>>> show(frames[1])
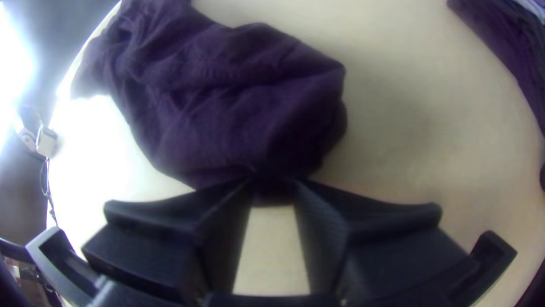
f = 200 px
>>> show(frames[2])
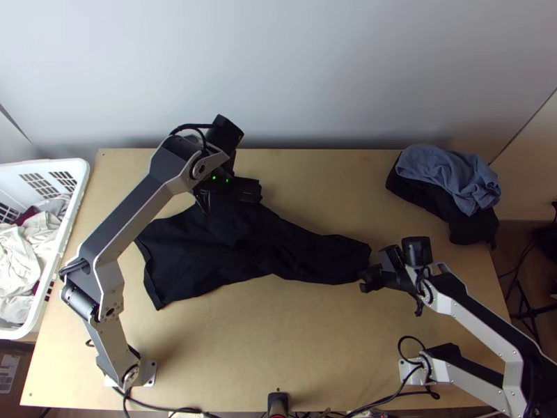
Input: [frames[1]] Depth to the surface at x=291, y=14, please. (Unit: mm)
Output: 170 mm
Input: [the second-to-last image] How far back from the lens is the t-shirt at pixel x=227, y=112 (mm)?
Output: 99 mm
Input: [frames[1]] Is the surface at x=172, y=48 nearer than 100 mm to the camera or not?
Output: No
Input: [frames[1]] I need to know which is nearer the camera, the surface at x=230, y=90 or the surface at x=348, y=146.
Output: The surface at x=230, y=90
